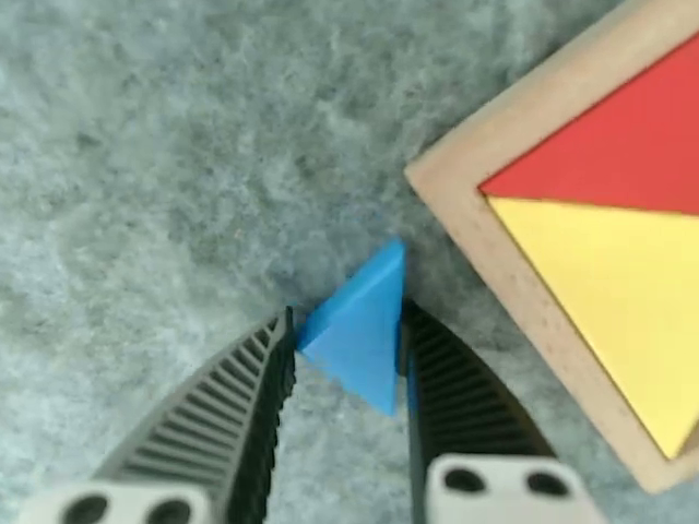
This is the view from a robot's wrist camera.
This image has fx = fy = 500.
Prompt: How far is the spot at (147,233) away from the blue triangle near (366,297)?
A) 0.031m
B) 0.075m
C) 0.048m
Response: C

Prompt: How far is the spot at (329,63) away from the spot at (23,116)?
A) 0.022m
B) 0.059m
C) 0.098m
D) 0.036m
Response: B

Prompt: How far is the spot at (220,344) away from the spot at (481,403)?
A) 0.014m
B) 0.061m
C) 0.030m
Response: B

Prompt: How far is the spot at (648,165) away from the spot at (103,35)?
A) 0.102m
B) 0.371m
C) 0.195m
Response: A

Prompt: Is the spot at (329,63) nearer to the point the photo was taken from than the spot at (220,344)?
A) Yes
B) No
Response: A

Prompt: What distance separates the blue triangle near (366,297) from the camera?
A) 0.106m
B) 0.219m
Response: A

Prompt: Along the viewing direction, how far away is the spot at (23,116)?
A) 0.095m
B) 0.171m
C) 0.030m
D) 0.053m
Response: A

